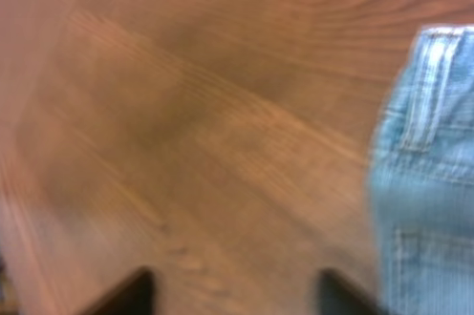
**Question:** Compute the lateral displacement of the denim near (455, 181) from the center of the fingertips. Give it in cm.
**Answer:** For the denim near (455, 181): 14.1 centimetres to the right.

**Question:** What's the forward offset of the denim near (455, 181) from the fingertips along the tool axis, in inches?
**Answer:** Around 4.2 inches forward.

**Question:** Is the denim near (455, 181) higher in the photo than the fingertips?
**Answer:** Yes.

